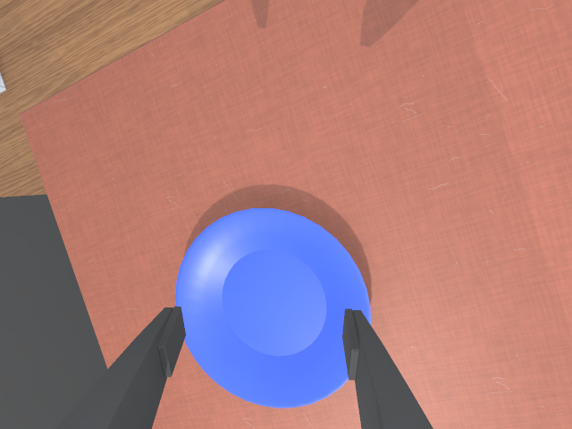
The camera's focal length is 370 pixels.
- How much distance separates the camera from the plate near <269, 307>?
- around 11.7 inches
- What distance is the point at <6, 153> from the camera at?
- around 57.9 inches
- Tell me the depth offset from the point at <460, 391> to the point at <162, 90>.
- around 1.6 inches
